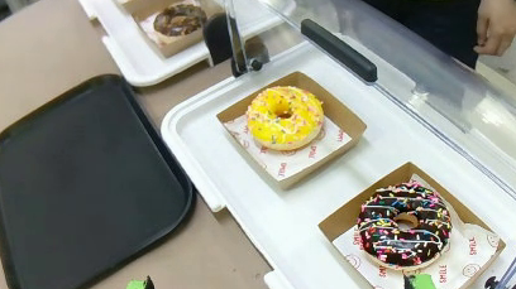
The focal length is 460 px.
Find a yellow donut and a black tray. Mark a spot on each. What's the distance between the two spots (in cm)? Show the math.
Yellow donut: pixel (285, 115), depth ~ 58.5 cm
Black tray: pixel (87, 187), depth ~ 58.9 cm
Offset across the image ~ 29.0 cm
Depth offset = 58.9 - 58.5 = 0.4 cm
Straight-line distance = sqrt(offset across the image**2 + depth offset**2) = sqrt(29.0**2 + 0.4**2) = 29.0 cm
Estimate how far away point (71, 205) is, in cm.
57.3
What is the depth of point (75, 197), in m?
0.580
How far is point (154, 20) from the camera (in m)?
0.778
